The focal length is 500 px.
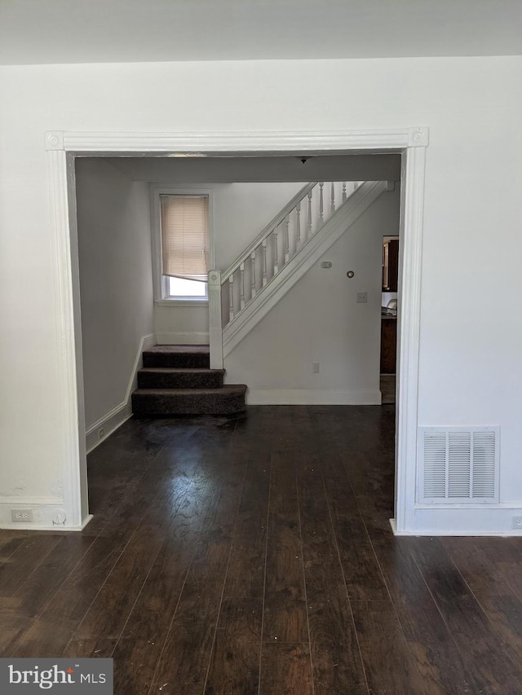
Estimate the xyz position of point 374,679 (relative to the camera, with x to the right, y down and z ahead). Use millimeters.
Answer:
(402, 1174, 1778)

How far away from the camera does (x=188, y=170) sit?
4770 mm

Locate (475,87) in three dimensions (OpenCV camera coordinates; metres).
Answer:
(1.09, -1.33, 2.57)

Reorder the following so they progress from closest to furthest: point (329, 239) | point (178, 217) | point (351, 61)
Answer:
point (351, 61) → point (329, 239) → point (178, 217)

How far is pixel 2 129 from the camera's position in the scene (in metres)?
2.67

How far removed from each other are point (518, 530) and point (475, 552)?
353 mm

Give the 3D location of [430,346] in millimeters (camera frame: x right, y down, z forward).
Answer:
(916, -4, 2721)

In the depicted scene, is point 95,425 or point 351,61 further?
point 95,425

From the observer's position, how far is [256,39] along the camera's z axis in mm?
2344

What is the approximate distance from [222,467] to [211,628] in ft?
6.01

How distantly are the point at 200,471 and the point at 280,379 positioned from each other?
7.47ft

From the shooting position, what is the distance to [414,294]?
2676 millimetres

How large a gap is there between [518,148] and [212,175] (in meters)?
2.90

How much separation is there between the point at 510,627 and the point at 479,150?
2.23m

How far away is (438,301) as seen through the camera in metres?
2.69

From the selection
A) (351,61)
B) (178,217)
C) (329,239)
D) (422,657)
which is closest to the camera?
(422,657)

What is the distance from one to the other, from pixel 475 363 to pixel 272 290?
10.8 feet

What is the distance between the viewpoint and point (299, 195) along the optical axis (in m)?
5.83

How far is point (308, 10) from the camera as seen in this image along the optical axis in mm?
2092

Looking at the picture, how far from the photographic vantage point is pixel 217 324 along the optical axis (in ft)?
19.0

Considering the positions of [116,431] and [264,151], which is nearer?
[264,151]

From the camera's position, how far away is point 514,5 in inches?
81.1

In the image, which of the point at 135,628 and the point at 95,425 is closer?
the point at 135,628
